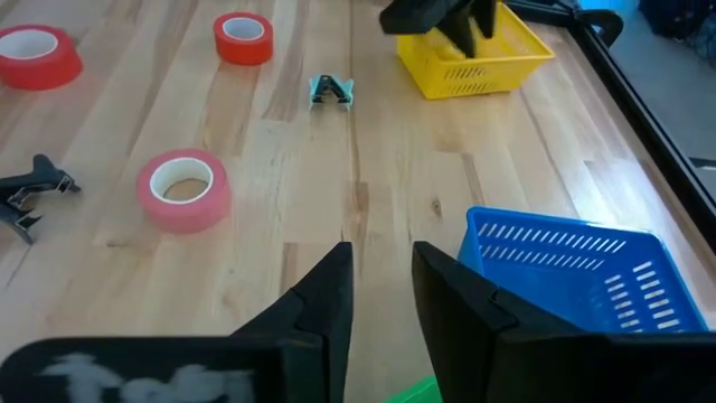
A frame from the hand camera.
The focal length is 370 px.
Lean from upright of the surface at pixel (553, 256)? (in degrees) Approximately 10 degrees.
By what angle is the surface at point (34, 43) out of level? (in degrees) Approximately 11 degrees.
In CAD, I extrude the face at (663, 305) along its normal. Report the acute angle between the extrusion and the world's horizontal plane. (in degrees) Approximately 10 degrees.
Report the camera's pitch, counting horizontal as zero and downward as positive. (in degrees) Approximately 54 degrees.
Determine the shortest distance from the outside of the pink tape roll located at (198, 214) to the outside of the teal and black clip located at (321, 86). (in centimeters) Approximately 12 centimeters.
